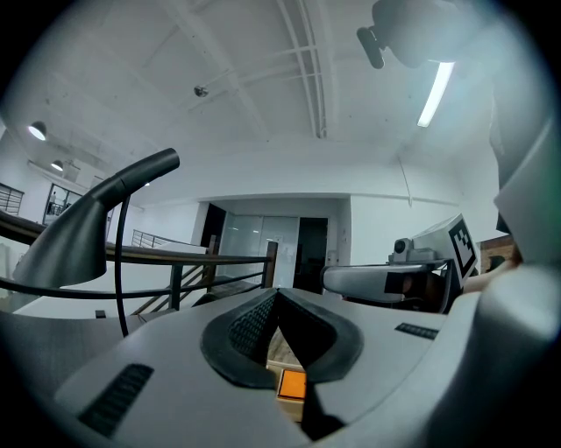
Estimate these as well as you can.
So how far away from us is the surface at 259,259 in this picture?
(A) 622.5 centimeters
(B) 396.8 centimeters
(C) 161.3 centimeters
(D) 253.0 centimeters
(C)
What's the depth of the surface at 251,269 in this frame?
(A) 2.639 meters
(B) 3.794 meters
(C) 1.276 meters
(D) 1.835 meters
(B)
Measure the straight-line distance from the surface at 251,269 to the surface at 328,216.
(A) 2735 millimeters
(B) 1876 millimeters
(A)
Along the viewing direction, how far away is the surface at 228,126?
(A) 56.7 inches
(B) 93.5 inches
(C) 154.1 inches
(B)
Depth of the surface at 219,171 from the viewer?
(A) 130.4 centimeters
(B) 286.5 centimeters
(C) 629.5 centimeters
(B)
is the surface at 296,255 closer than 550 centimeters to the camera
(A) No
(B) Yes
(B)
